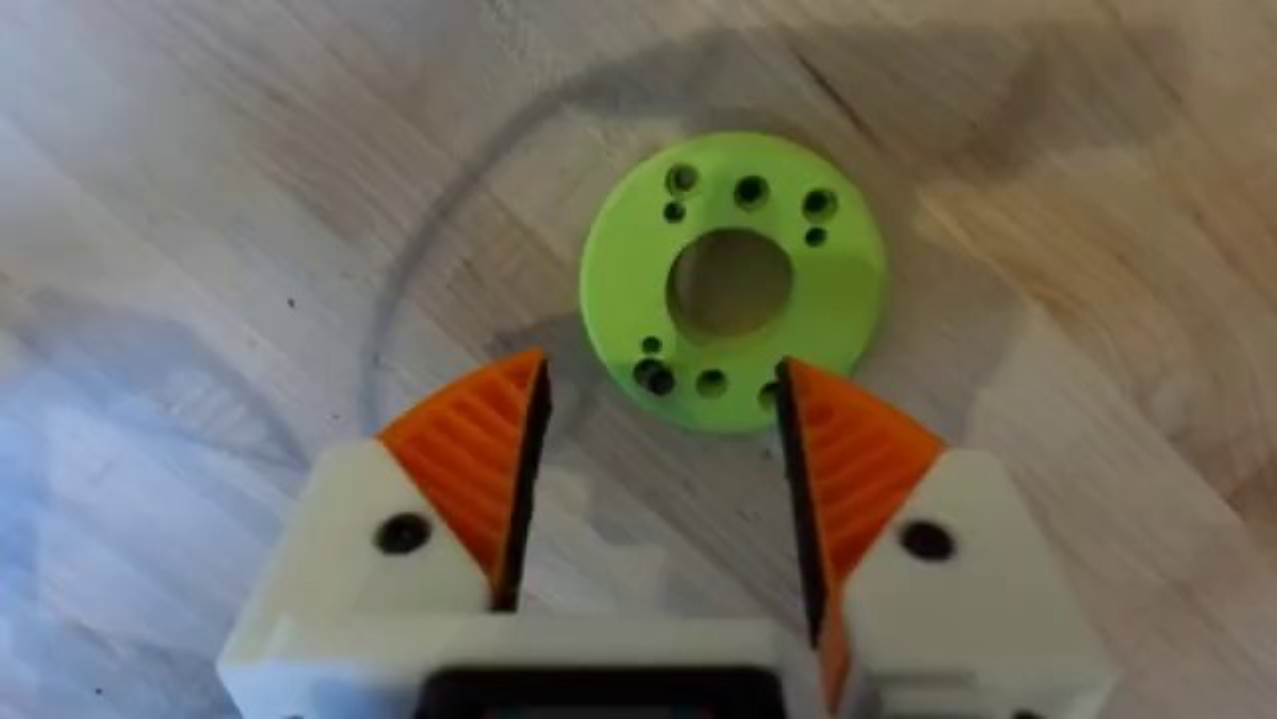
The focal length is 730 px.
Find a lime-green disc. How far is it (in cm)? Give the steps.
Position in the image: (743, 182)
Endpoints: (602, 361), (858, 192)
Apparent span = √((858 − 602)² + (361 − 192)²) = 307 px
Physical span ≈ 8.8 cm
Depth = focal length × physical span / apparent span = 730 × 8.8 / 307 = 20.9 cm
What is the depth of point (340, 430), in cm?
25.5
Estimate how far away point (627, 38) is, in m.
0.209
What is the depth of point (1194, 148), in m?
0.208
